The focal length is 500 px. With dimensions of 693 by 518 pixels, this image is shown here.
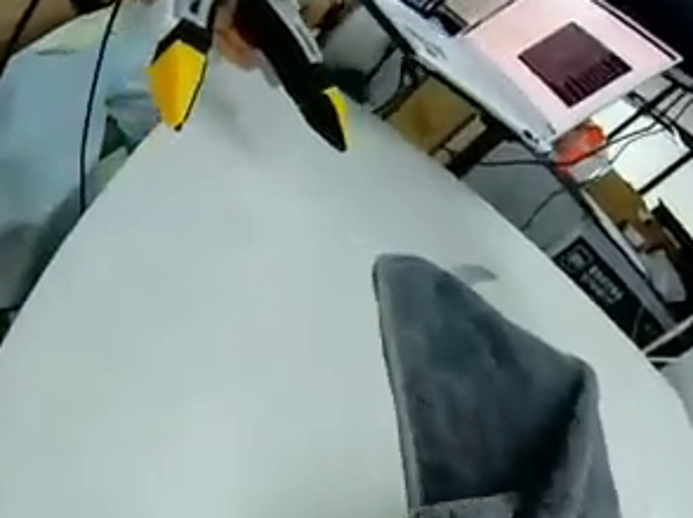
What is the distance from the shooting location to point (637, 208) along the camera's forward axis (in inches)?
103.04

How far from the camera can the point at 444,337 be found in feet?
1.131

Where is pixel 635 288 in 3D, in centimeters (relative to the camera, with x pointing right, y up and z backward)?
(145.2, -8.4, -222.6)

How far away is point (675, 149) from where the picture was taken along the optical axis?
3.861m

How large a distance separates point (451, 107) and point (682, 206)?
273.6cm

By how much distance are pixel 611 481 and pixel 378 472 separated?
286 millimetres

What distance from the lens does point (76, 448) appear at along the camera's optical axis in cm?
14.6

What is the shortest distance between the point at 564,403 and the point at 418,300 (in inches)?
6.87

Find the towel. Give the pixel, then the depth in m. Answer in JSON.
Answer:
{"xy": [512, 457], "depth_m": 0.296}

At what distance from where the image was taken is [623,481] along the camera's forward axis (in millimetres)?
423

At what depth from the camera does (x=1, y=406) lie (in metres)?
0.137

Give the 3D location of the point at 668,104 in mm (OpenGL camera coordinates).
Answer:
(3158, 1792, -4170)

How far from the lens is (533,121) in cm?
63.7

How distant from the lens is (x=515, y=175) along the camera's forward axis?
1970 mm

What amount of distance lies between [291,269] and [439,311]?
0.407ft

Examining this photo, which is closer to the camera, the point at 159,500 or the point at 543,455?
the point at 159,500

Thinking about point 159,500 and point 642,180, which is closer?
point 159,500

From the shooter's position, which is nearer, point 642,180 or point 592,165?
point 592,165
